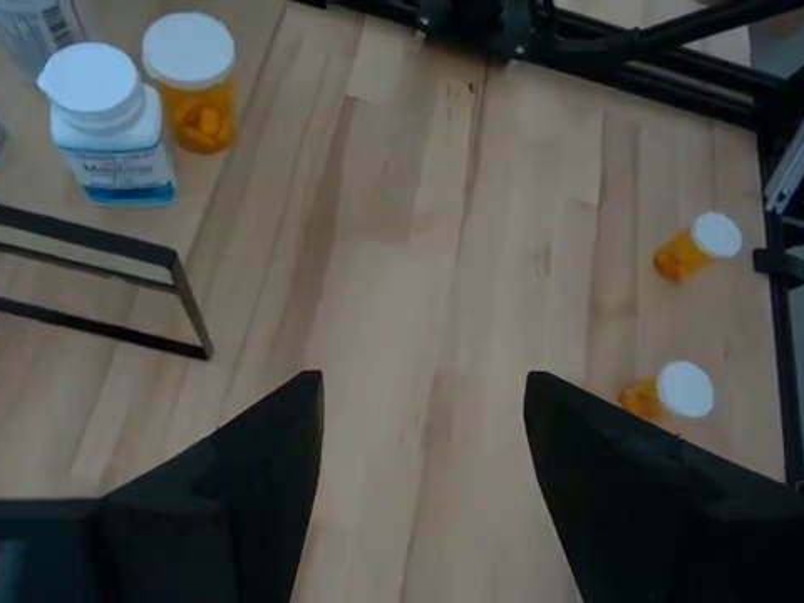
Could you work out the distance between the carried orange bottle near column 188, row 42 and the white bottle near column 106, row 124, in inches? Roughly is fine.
3 in
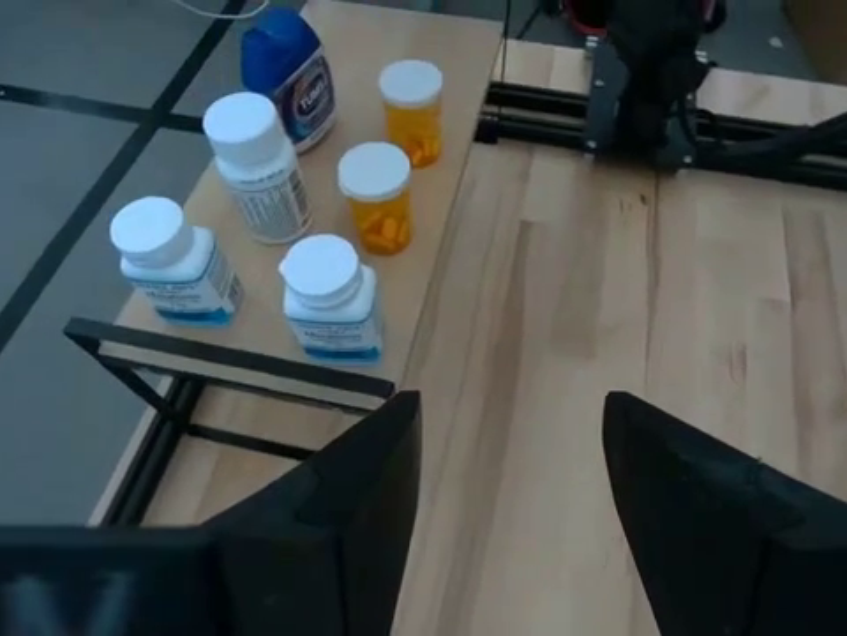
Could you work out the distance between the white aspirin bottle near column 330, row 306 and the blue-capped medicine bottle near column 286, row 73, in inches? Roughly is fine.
8 in
